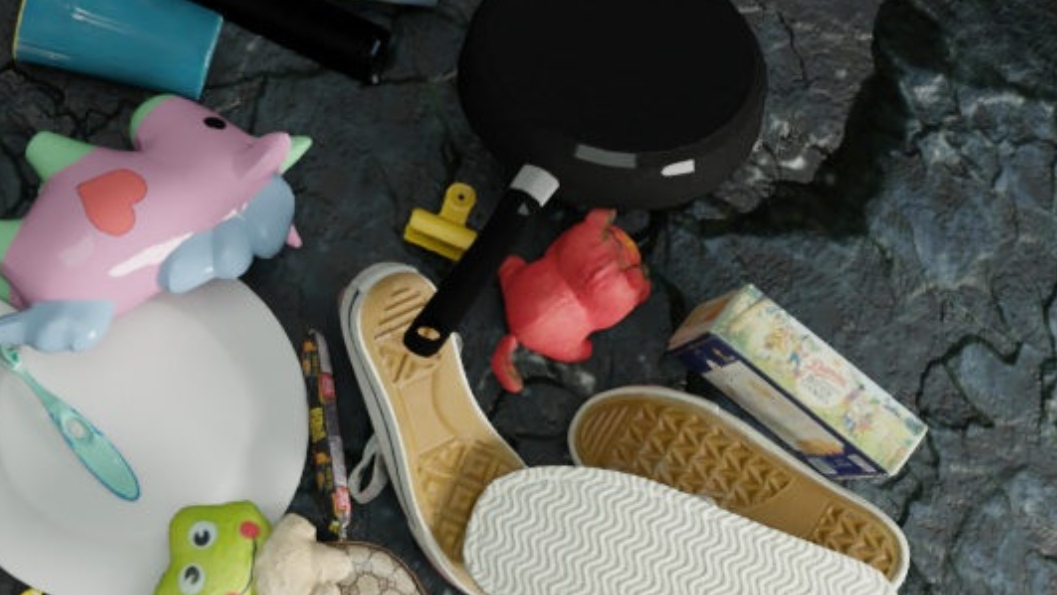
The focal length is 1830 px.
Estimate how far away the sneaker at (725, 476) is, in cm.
120.2
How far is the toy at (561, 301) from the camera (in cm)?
118.9
